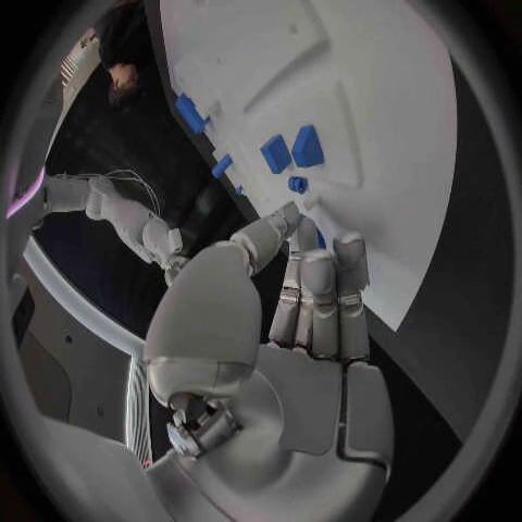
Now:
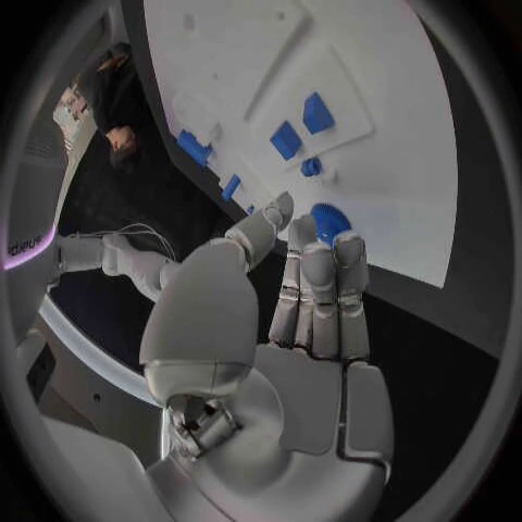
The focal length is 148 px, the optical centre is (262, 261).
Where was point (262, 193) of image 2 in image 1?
[252, 181]
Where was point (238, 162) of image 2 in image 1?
[233, 144]
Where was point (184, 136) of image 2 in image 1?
[183, 100]
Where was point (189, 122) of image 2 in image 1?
[190, 90]
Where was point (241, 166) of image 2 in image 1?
[236, 150]
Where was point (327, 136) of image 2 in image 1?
[317, 168]
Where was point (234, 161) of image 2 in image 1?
[229, 141]
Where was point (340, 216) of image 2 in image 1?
[317, 235]
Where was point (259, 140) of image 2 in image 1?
[255, 136]
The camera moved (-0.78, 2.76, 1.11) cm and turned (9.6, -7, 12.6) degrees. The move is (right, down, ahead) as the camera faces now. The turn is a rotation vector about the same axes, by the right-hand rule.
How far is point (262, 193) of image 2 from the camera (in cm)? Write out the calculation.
In image 1: (252, 181)
Lens distortion: too large to triangulate
Depth ≈ 24.0 cm
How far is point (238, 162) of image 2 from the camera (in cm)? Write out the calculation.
In image 1: (233, 144)
Lens distortion: too large to triangulate
Depth ≈ 22.0 cm
